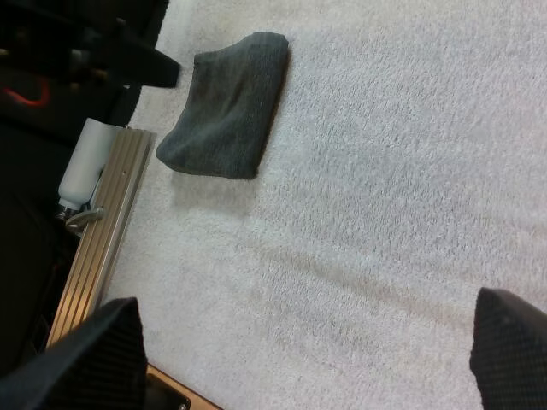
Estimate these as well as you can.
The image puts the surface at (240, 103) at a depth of 55 centimetres.
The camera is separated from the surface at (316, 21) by 54 centimetres.
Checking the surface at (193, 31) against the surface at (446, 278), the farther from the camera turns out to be the surface at (193, 31).
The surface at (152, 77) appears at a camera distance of 46 centimetres.
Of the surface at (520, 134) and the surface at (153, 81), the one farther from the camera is the surface at (153, 81).
